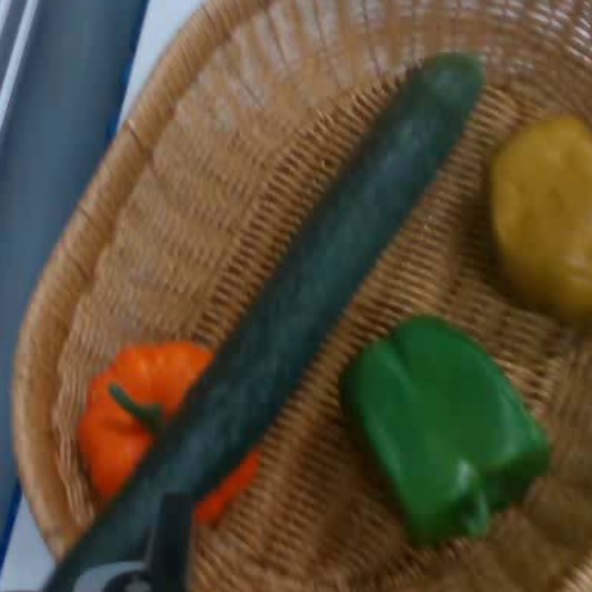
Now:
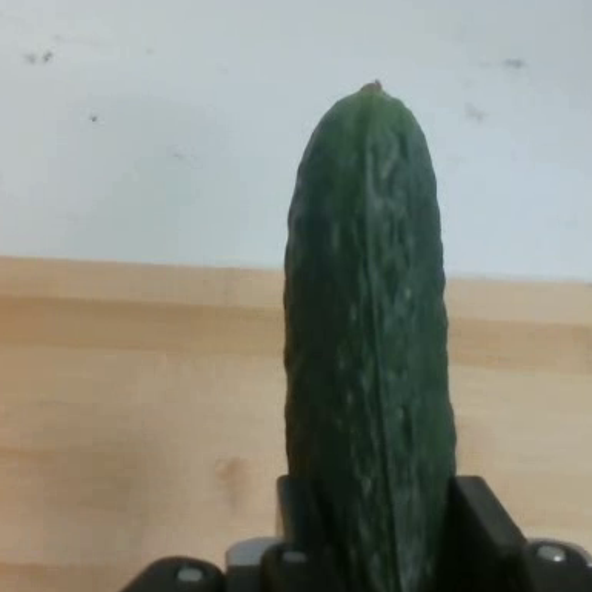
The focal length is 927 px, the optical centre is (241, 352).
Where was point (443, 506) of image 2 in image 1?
out of view
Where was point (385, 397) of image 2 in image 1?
out of view
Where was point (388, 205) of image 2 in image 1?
out of view
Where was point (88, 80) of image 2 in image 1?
out of view
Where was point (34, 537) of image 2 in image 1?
out of view
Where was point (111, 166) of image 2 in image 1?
out of view
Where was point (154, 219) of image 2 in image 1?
out of view
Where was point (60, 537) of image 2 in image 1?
out of view
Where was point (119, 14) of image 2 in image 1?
out of view
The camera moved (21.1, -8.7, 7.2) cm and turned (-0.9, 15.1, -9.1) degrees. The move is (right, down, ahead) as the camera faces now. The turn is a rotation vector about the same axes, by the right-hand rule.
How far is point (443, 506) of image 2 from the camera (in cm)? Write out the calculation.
Same point in image 1: out of view, so can't triangulate
Depth ~ 16.3 cm
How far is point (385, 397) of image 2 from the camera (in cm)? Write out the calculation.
Same point in image 1: out of view, so can't triangulate
Depth ~ 16.2 cm
